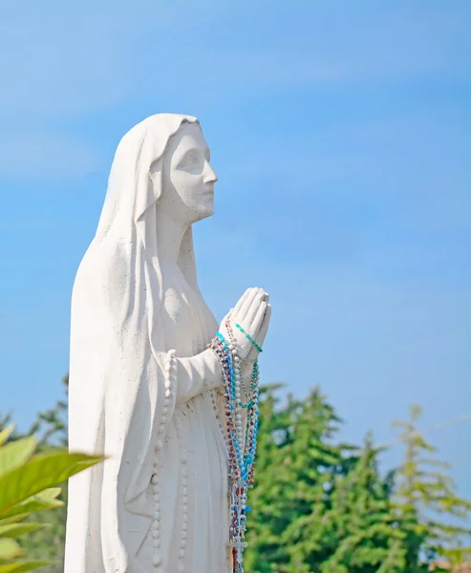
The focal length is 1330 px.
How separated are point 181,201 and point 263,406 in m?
10.5

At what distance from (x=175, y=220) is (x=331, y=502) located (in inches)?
398

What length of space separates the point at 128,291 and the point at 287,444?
1082 cm

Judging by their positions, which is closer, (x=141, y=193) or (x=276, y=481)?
(x=141, y=193)

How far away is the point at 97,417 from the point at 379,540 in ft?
34.6

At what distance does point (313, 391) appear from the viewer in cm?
1695

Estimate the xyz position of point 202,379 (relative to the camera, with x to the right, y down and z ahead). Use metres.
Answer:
(-0.16, 0.45, 6.39)

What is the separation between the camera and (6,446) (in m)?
3.83

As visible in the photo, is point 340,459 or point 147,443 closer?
point 147,443

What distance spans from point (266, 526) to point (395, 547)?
1550 mm

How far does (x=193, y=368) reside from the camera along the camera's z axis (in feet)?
20.9

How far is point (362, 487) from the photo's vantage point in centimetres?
1620

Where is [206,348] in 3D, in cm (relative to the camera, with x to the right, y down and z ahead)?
(-14, 31, 664)

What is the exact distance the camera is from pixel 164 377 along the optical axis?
6211 mm

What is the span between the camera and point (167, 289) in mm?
6477

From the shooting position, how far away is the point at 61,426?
15531 mm

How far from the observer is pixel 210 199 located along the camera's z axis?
670 cm

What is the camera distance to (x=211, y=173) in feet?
22.0

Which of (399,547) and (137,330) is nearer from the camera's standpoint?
(137,330)

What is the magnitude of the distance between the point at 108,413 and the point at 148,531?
56 cm

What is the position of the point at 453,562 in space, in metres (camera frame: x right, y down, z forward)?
(2.69, 3.41, 16.48)
